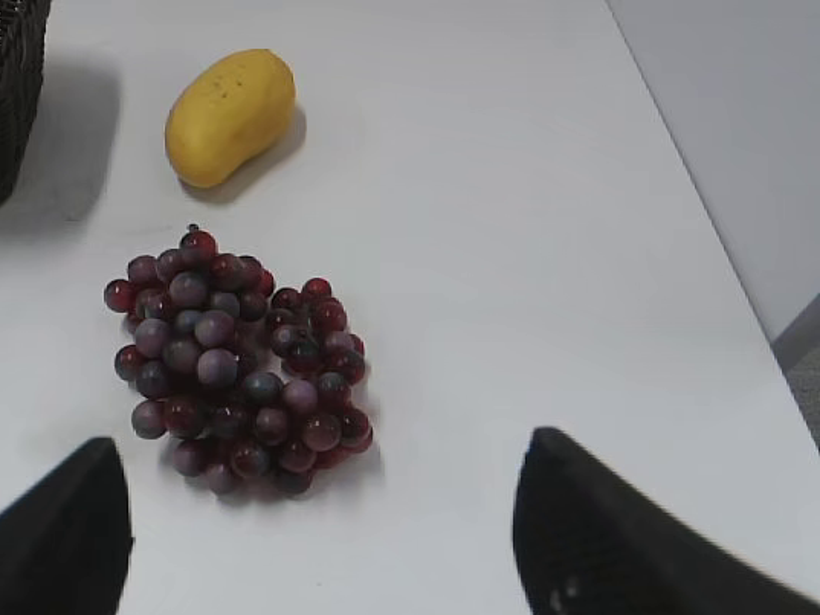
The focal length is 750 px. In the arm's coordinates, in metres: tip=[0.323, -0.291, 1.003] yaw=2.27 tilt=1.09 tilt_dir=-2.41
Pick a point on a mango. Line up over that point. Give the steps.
Mango: pixel (231, 116)
Going straight down, the gripper lands: below the image
Gap right in the image ≈ -0.060 m
Gap up in the image ≈ 0.330 m
Image right, in the arm's axes = (cos(yaw), sin(yaw)) = (cos(2.27), sin(2.27)) = (-0.644, 0.765)
Image up, in the arm's axes = (-sin(yaw), cos(yaw)) = (-0.765, -0.644)
Move = gap right * image right + gap up * image up = -0.060 * (-0.644, 0.765) + 0.330 * (-0.765, -0.644) = (-0.214, -0.258) m
New position = tip + move = (0.323, -0.291) + (-0.214, -0.258) = (0.109, -0.549) m
Length of the move = sqrt((-0.214)^2 + (-0.258)^2) = 0.335 m
Lined up to begin with (within 0.02 m)? 0.335 >= 0.02, so no
